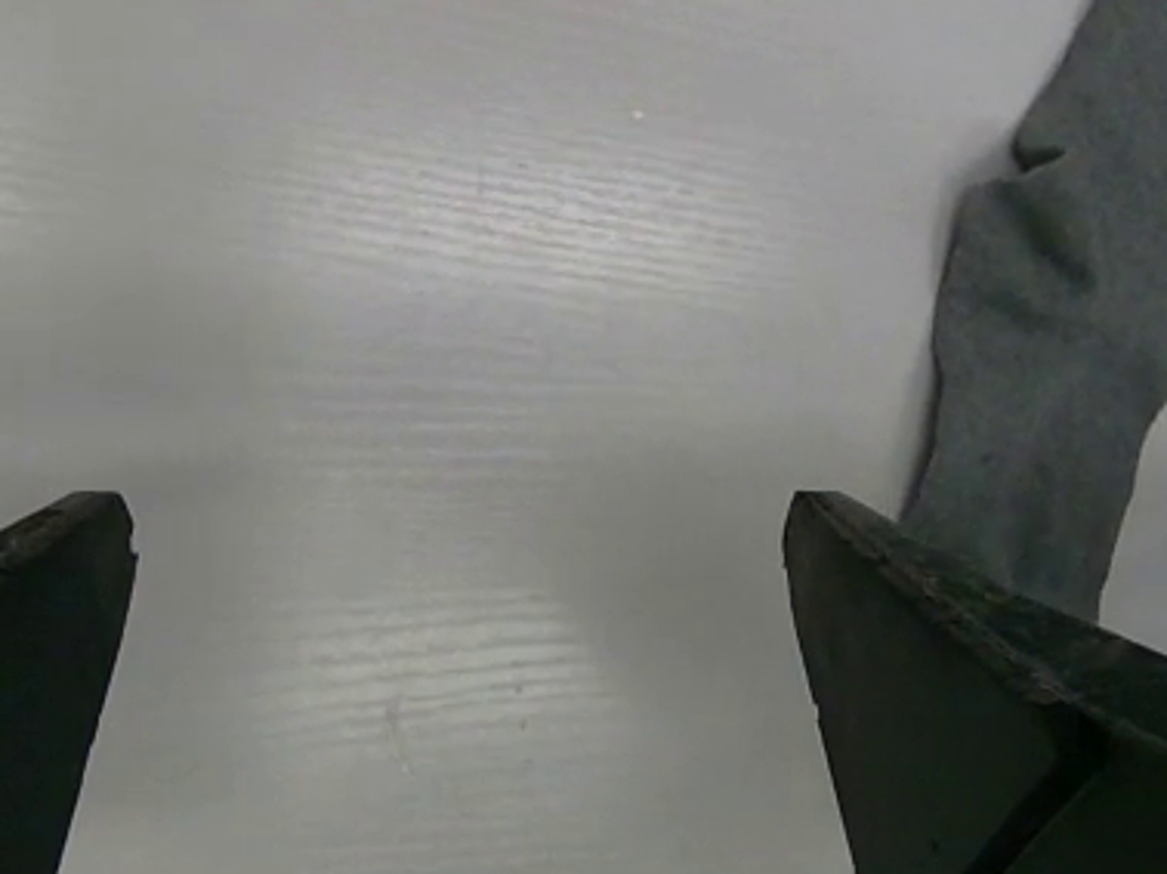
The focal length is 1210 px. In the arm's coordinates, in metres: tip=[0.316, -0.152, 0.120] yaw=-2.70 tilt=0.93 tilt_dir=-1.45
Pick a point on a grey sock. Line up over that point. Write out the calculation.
Grey sock: at (1082, 260)
Where the gripper would land: (273, 452)
Offset right in the image ≈ 0.219 m
Offset up in the image ≈ 0.044 m
Image right, in the arm's axes = (cos(yaw), sin(yaw)) = (cos(-2.70), sin(-2.70)) = (-0.904, -0.427)
Image up, in the arm's axes = (-sin(yaw), cos(yaw)) = (0.427, -0.904)
Move = offset right × image right + offset up × image up = 0.219 × (-0.904, -0.427) + 0.044 × (0.427, -0.904) = (-0.179, -0.133) m
Goal = tip + move = (0.316, -0.152) + (-0.179, -0.133) = (0.137, -0.285) m
Length of the move = √((-0.179)² + (-0.133)²) = 0.223 m
Lined up to begin with (within 0.02 m)? 0.223 ≥ 0.02, so no
